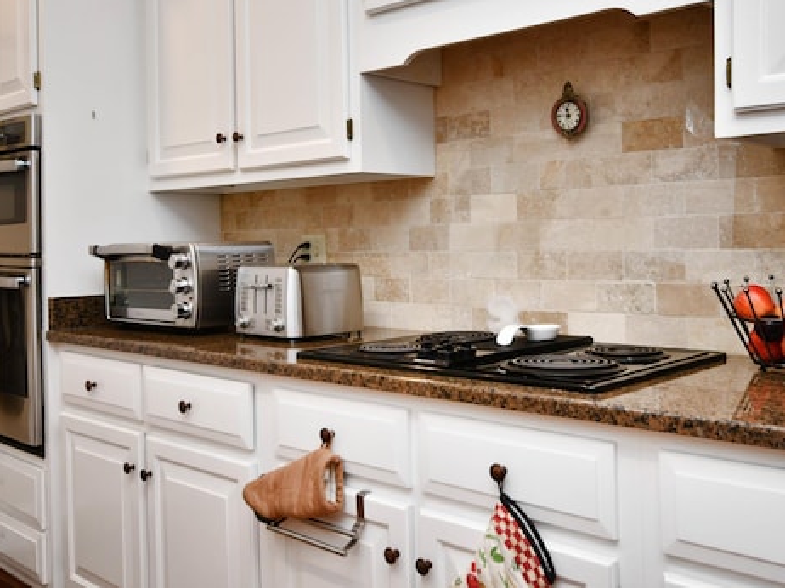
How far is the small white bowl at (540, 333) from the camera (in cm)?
194.8
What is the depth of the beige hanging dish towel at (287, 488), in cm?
177.1
